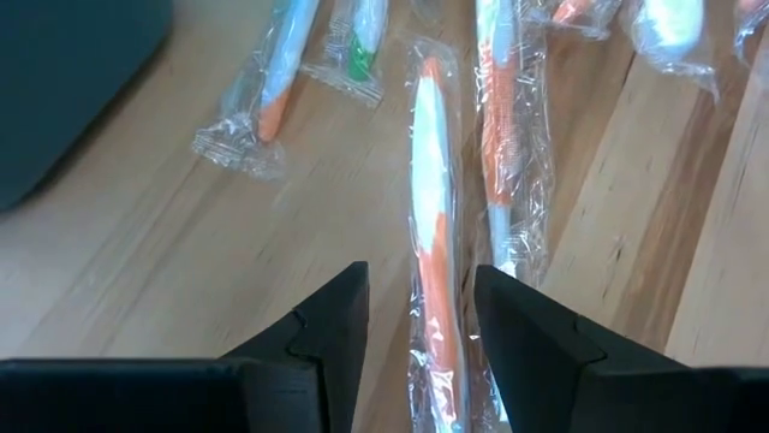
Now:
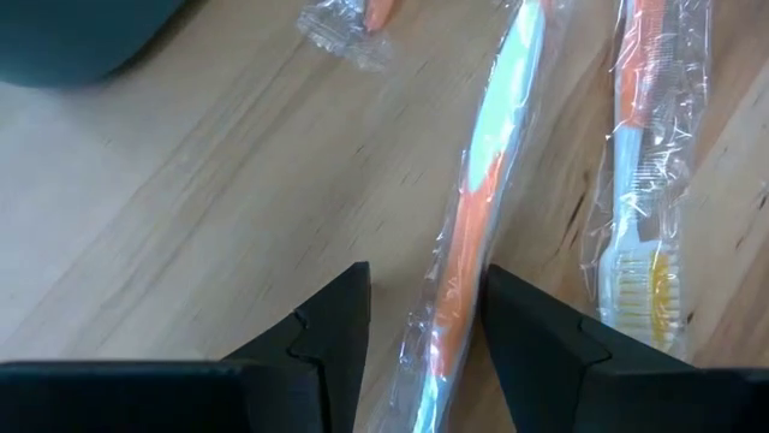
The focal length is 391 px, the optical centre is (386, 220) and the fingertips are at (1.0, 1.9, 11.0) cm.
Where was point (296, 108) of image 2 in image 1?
[197, 222]
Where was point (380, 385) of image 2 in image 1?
out of view
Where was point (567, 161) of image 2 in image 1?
[459, 238]
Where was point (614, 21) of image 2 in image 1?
[476, 112]
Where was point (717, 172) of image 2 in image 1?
[579, 234]
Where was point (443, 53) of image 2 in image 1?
[331, 155]
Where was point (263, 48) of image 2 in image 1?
[162, 170]
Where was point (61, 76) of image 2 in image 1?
out of view
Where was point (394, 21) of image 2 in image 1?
[284, 131]
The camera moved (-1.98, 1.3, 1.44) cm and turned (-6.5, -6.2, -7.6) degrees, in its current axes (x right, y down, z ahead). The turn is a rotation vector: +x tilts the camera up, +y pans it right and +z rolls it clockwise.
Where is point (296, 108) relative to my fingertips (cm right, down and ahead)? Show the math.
Same point in image 1: (197, 222)
Lens distortion: small
Without the rotation = (197, 222) rotated by (6.5, 6.2, 7.6) degrees = (249, 157)
Shift in y = 157 - 108 = 49 px
Pixels from centre = 157 - 220 = -63 px
Depth = (focal length · move down - pixels from centre · move ahead) / shift = (391 · 1.3 - (-63) · 1.44) / 49 = (508.3 - (-90.72)) / 49 = 599.02 / 49 = 12.2 cm
Right of the camera = (x - centre x) · depth / focal length = (296 - 386) · 12.2 / 391 = -2.8 cm
Down from the camera = (y - centre y) · depth / focal length = (108 - 220) · 12.2 / 391 = -3.5 cm
Offset = (right, down, depth) - fingertips = (-2.8, -3.5, 12.2) - (1.0, 1.9, 11.0) = (-3.8, -5.4, 1.2) cm
If I closed now, would that point be between the fingertips? no
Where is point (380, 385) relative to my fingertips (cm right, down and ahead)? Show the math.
Same point in image 1: out of view, so can't triangulate
Depth by eye ≈ 10.9 cm
Right of the camera = (x - centre x) · depth / focal length = (380 - 386) · 10.9 / 391 = -0.2 cm
Down from the camera = (y - centre y) · depth / focal length = (385 - 220) · 10.9 / 391 = 4.6 cm
Offset = (right, down, depth) - fingertips = (-0.2, 4.6, 10.9) - (1.0, 1.9, 11.0) = (-1.2, 2.7, -0.1) cm
If I closed now, would that point be between the fingertips? no
